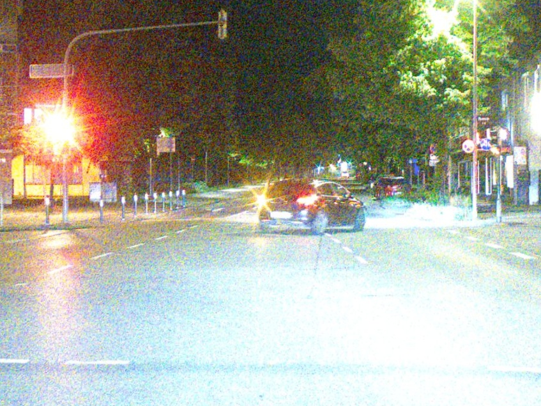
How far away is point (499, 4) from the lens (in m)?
39.2

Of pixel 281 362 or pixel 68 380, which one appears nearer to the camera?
pixel 68 380

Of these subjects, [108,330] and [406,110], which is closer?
[108,330]

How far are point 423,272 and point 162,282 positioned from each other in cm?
445

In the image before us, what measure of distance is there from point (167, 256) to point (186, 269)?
2.79 metres

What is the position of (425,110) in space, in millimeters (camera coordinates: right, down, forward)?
(6241, -3554, 41144)

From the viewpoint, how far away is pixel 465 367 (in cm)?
829

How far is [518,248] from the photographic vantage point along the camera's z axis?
902 inches

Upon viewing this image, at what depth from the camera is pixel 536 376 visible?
7940mm

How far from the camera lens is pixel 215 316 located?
11.2m

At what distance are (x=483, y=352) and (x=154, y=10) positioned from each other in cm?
5225

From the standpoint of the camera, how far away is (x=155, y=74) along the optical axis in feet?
190

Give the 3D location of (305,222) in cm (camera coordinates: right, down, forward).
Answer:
(94, 48, 2723)

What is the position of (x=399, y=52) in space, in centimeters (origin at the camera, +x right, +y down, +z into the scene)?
(488, -544, 3869)

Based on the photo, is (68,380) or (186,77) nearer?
(68,380)

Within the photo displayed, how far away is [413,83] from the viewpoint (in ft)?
126

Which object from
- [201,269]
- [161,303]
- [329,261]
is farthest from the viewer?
[329,261]

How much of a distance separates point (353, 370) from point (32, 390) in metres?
2.42

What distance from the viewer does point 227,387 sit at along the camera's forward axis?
7.62 meters

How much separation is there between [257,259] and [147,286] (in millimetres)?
5043

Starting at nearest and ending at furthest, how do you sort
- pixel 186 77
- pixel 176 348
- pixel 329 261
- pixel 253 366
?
pixel 253 366
pixel 176 348
pixel 329 261
pixel 186 77

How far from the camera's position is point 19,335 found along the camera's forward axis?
1008 centimetres

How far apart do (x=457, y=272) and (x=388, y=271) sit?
3.66 feet
